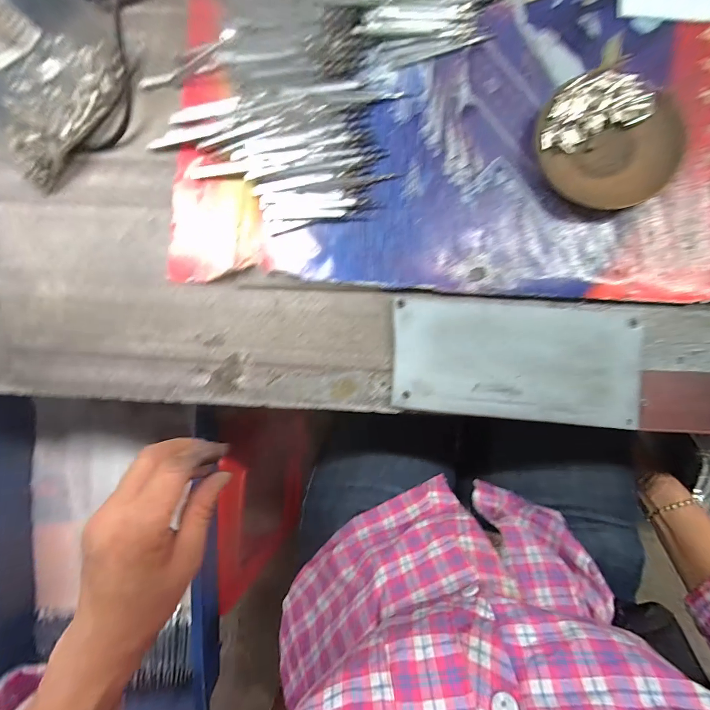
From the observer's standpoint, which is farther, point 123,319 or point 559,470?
point 559,470

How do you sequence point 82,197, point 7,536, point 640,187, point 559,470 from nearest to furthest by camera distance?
point 640,187 → point 82,197 → point 559,470 → point 7,536

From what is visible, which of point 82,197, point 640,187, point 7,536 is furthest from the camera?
point 7,536

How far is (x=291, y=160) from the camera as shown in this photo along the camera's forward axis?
293 millimetres

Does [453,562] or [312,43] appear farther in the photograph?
[453,562]

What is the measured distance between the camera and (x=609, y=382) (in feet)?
0.891

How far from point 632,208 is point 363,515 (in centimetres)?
38.8

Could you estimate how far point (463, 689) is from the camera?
0.677 ft

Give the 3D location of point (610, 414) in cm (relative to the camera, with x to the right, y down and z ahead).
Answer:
(20.7, 4.8, 27.0)

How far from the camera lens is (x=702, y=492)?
2.543ft

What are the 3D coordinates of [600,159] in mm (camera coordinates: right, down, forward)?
(206, -164, 280)

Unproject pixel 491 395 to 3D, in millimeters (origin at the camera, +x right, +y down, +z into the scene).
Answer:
(112, 33, 275)

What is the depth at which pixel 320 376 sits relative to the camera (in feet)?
0.968

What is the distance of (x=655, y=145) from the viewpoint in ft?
0.898

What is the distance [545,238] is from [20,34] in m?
0.461

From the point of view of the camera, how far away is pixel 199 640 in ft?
1.264

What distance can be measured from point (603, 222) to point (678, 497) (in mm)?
328

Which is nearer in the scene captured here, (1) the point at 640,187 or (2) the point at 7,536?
(1) the point at 640,187

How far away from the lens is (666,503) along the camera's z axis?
38.4 centimetres

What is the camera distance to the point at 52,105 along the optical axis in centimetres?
28.9

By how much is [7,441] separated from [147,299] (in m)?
0.328

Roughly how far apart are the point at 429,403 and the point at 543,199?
200 mm

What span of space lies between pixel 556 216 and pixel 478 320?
4.45 inches
